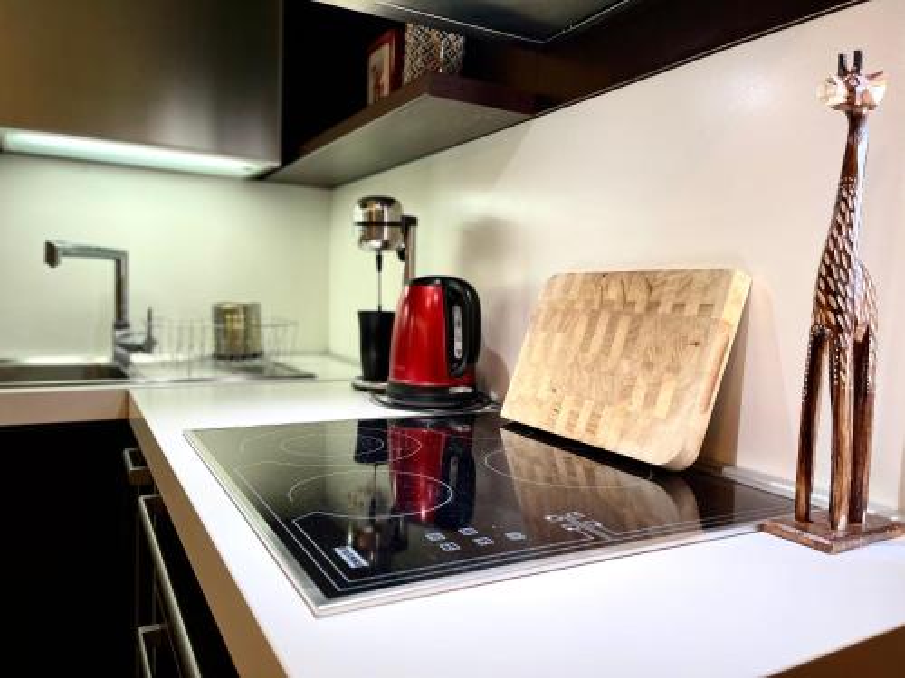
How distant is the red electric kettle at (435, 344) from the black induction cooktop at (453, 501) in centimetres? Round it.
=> Approx. 47 centimetres.
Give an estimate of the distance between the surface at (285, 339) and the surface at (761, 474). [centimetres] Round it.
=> Approx. 135 centimetres.
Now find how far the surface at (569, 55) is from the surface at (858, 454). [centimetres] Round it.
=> Approx. 74 centimetres.
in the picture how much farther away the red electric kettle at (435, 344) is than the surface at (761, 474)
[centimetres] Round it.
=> Approx. 34 centimetres.
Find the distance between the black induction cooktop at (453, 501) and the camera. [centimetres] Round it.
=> Approx. 110 centimetres.
